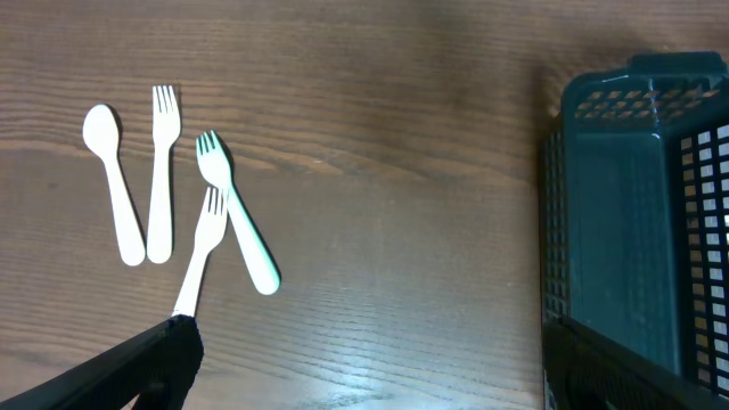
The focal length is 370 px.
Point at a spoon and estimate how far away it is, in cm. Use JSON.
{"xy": [99, 123], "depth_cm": 35.4}
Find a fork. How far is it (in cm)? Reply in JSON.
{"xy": [213, 163], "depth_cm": 33.7}
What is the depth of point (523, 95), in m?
0.32
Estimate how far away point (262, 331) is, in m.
0.32
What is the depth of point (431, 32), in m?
0.34
